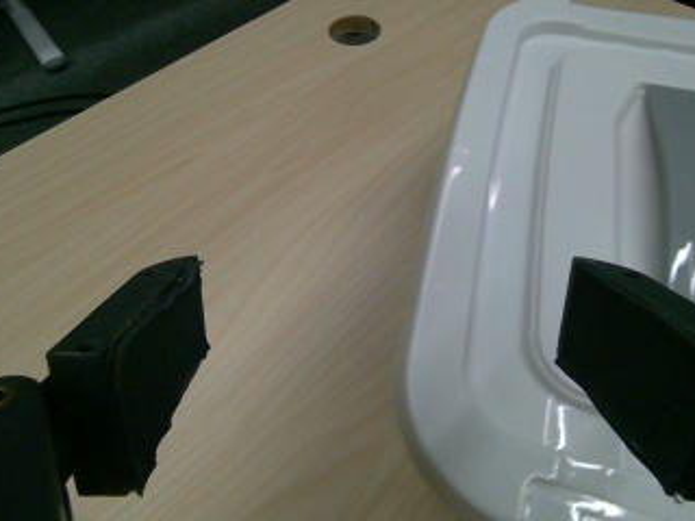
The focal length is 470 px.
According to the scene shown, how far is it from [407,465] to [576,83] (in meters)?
0.203

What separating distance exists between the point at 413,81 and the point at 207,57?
0.191 meters

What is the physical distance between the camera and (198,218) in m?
0.334

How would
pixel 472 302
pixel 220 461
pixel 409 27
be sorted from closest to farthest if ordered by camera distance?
pixel 472 302 < pixel 220 461 < pixel 409 27

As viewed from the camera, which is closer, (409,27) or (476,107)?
(476,107)

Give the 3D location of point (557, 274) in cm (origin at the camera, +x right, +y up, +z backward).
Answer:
(7.1, -0.5, -16.1)

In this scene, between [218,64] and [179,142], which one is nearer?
[179,142]

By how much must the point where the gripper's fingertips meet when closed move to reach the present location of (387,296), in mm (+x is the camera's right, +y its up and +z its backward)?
(17, -15, -185)

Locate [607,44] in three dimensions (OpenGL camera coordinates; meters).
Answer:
(0.123, 0.102, -0.223)

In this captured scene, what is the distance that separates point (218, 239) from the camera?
1.064 ft

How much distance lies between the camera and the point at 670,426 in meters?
0.072

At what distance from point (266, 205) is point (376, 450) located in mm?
182

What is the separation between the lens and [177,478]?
9.65 inches

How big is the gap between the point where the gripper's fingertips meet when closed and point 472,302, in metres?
0.050

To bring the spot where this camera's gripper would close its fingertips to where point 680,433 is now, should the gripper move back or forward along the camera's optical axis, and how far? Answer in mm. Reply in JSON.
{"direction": "back", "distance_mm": 44}

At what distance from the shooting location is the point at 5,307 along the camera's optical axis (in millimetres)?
300

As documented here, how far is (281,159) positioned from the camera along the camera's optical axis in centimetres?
36.3

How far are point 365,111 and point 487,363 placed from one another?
0.955 feet

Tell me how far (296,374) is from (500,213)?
15.7 centimetres

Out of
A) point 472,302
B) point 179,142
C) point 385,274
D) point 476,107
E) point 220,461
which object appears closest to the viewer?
point 472,302

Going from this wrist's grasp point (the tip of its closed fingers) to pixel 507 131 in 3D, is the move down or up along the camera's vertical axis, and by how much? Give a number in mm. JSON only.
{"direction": "up", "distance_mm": 60}

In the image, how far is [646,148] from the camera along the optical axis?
18.3 cm

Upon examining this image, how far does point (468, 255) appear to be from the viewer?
0.525 ft

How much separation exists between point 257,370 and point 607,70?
235 mm

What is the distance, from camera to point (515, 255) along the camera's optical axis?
16.3 centimetres

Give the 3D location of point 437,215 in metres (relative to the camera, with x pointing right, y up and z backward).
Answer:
(0.032, 0.016, -0.168)

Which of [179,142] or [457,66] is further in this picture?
[457,66]
